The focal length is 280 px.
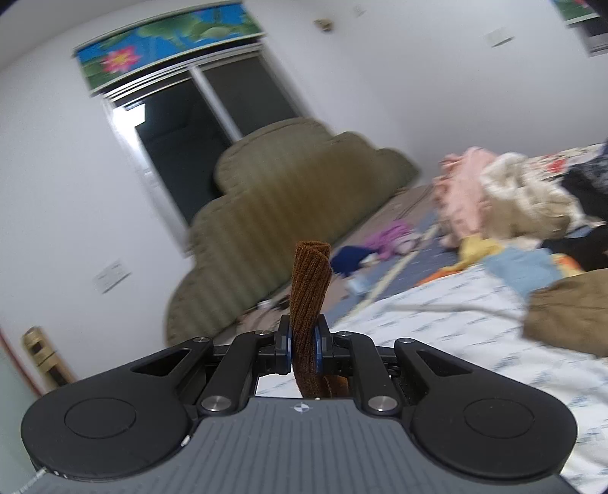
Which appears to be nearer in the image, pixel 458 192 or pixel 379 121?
pixel 458 192

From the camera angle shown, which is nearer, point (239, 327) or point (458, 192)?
point (458, 192)

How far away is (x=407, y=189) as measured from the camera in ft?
6.964

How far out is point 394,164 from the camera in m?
2.068

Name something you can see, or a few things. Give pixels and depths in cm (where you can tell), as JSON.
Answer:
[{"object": "dark window", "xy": [179, 141]}, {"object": "tan garment", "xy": [570, 312]}, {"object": "lotus-print panel", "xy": [167, 49], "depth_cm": 125.2}, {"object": "ribbed brown cuff", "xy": [310, 289], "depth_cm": 10.9}, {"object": "scalloped olive headboard", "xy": [289, 198], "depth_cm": 157.3}]

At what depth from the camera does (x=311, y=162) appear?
167.3cm

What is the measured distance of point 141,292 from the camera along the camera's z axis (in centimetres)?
119.4

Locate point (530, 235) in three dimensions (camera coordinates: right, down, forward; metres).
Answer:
(0.596, -0.054, 0.567)

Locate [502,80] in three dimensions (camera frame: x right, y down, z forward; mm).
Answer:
(1269, -1119, 1204)

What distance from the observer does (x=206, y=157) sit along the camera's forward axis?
56.23 inches

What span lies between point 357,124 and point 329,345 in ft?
7.009

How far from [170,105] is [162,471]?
5.736 feet

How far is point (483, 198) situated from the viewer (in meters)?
0.702

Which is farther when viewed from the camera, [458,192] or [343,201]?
[343,201]

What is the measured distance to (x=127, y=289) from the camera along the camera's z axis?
116.0 centimetres

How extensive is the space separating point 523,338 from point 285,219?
1.335 m

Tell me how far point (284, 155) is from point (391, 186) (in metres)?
0.884

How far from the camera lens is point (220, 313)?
1337mm
